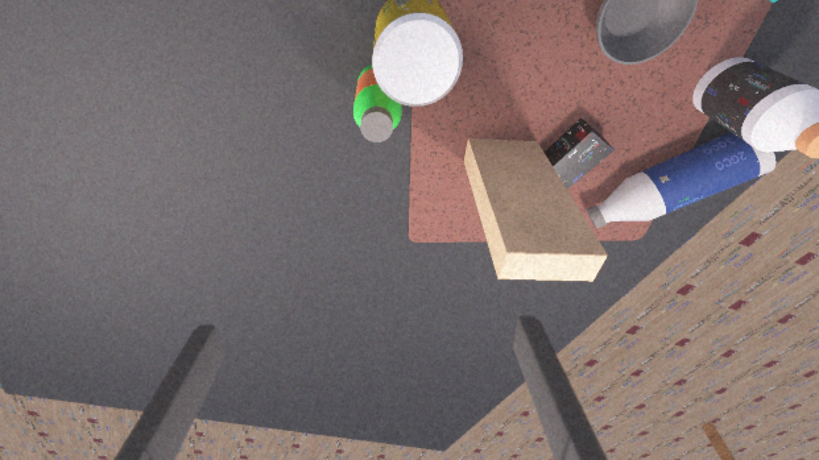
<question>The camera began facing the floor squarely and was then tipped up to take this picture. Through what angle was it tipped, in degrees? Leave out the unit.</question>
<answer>41</answer>
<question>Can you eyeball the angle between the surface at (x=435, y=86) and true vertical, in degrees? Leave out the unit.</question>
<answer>90</answer>
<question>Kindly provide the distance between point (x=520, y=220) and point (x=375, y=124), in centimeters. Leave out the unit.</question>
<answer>16.0</answer>
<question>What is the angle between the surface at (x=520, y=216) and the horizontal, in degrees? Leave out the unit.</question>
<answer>90</answer>
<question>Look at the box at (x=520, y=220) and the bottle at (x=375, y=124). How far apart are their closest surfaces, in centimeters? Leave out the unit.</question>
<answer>10.3</answer>
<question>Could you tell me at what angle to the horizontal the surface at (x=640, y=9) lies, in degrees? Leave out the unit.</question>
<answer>0</answer>
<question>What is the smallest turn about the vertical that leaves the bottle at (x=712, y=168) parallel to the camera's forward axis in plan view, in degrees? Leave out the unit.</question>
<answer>61</answer>
